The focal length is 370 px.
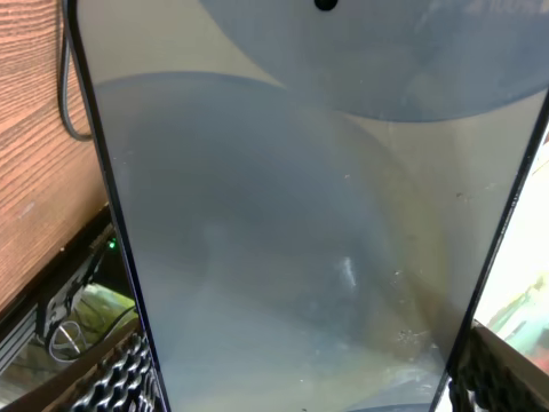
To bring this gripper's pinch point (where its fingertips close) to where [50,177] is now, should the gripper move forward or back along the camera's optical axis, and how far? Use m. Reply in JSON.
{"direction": "forward", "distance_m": 0.214}

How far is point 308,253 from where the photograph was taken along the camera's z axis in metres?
0.076

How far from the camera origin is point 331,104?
62 millimetres

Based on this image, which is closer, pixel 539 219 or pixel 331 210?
pixel 331 210

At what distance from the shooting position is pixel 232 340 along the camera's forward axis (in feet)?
0.289

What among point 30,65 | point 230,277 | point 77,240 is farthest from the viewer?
point 77,240

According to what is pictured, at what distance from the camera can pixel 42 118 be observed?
259mm

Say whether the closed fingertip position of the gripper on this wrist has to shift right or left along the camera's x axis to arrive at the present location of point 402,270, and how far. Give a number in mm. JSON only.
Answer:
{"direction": "right", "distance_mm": 24}

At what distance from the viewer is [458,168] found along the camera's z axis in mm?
65

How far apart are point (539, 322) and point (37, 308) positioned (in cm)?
133.7

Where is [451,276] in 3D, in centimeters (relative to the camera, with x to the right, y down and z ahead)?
(3.6, 1.4, 7.5)

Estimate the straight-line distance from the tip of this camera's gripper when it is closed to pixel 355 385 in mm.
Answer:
22

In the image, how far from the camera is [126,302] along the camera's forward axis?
0.435 m

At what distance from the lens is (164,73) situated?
6.1 centimetres

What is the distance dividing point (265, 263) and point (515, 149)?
0.167ft

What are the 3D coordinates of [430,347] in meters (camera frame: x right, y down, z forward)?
(0.036, 0.033, 0.084)

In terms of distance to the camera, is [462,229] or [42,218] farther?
[42,218]

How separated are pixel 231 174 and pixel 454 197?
41 millimetres

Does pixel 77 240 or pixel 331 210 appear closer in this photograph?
pixel 331 210

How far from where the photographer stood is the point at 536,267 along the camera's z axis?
1.010 meters

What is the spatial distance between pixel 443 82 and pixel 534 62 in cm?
1.4

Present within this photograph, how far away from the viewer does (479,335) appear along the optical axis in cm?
8.6

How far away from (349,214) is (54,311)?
39.3 cm

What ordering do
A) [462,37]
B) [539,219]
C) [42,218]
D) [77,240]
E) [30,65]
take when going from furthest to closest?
[539,219] > [77,240] > [42,218] > [30,65] > [462,37]

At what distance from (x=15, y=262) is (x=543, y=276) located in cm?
122.4

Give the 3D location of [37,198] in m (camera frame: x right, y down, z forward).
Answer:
(-0.191, -0.006, 0.304)

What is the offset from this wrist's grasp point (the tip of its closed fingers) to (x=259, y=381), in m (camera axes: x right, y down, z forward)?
(-0.007, 0.012, 0.001)
